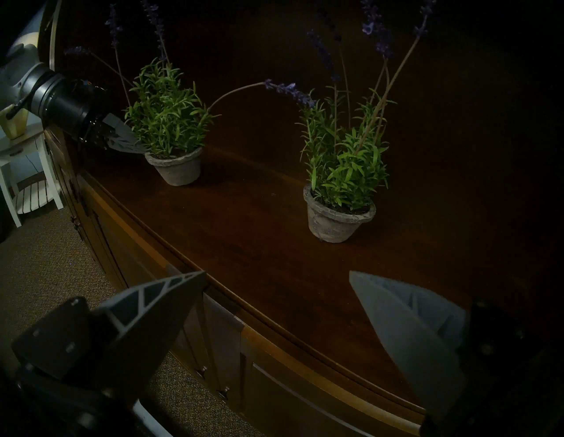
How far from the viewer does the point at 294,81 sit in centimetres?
36.0

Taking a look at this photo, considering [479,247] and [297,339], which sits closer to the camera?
[297,339]

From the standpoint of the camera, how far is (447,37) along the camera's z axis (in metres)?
0.21

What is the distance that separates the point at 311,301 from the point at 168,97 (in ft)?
1.12

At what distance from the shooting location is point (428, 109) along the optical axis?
271mm

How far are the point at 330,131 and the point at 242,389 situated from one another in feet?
1.40

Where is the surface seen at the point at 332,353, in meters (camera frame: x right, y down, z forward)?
(0.049, 0.123, 0.182)

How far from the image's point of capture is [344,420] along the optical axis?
18.5cm

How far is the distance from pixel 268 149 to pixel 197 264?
30.2cm

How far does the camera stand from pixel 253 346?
0.660 feet

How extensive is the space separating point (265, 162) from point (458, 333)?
458 millimetres

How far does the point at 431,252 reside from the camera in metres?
0.31

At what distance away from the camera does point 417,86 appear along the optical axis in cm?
26.5

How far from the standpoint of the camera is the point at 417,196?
33.4 cm

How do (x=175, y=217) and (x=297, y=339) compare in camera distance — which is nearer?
(x=297, y=339)

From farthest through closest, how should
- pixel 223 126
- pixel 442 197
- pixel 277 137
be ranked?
pixel 223 126
pixel 277 137
pixel 442 197

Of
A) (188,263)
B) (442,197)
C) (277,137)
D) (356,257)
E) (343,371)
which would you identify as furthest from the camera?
(277,137)

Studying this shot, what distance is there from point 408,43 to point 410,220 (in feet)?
0.90

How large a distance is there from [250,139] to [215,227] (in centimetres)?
25.7

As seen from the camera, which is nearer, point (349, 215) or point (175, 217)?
point (349, 215)

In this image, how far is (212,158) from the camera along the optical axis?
1.604ft

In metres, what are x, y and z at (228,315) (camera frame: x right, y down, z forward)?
(-0.051, 0.101, 0.213)

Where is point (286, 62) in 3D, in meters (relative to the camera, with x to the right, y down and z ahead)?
(0.014, -0.272, 0.351)
